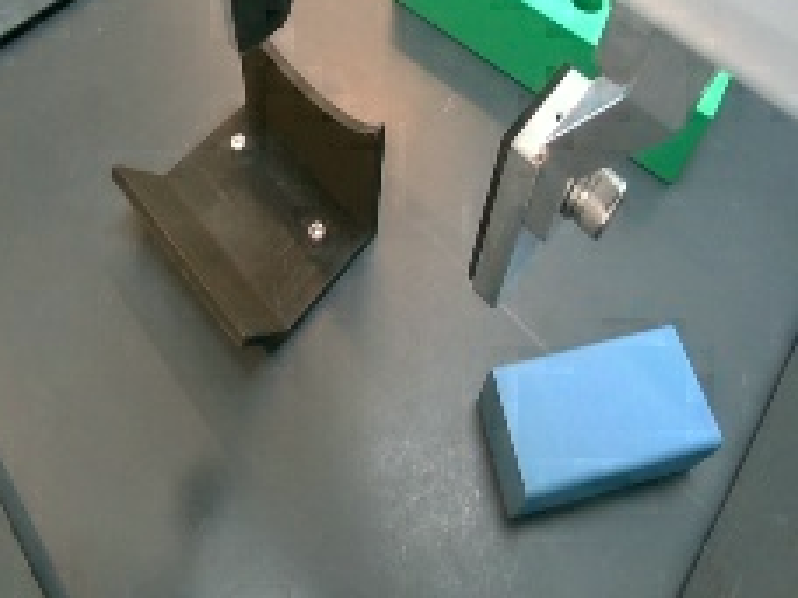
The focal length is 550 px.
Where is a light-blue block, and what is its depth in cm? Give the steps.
Pixel: (575, 424)
Edge pixels: (490, 446), (700, 393)
Span in pixels = √((700 − 490)² + (446 − 393)²) = 217 px
Actual span ≈ 10.4 cm
Distance from the camera = focal length × actual span ÷ span in pixels = 550 × 10.4 ÷ 217 = 26.4 cm
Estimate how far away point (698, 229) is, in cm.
34.6
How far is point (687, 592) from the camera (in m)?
0.25
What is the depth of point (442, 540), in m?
0.27
